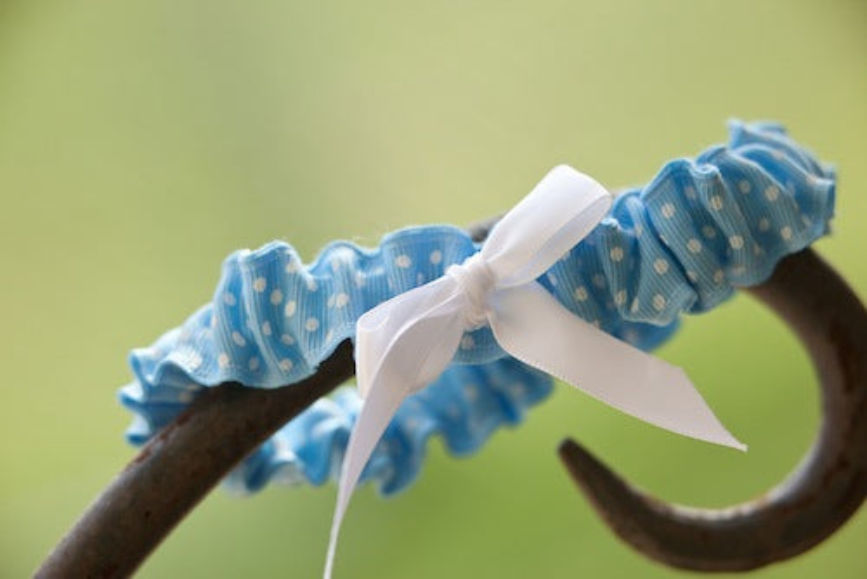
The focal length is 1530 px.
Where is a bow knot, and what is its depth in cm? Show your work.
Location: (474, 288)
Opposite edges: (472, 255), (477, 328)
Apparent size = √((477 - 472)² + (328 - 255)²) = 73 px
True size ≈ 1.2 cm
Depth = focal length × true size / apparent size = 1530 × 1.2 / 73 = 25.2 cm
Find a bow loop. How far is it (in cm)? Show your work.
Location: (545, 226)
Opposite edges: (493, 271), (595, 181)
Apparent size = √((595 - 493)² + (271 - 181)²) = 136 px
True size ≈ 2.3 cm
Depth = focal length × true size / apparent size = 1530 × 2.3 / 136 = 25.9 cm
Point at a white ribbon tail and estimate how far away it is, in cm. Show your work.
Location: (600, 364)
Opposite edges: (491, 302), (744, 446)
Apparent size = √((744 - 491)² + (446 - 302)²) = 291 px
True size ≈ 4.9 cm
Depth = focal length × true size / apparent size = 1530 × 4.9 / 291 = 25.8 cm
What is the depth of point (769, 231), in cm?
26.6
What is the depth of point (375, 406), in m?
0.25
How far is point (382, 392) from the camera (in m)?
0.25
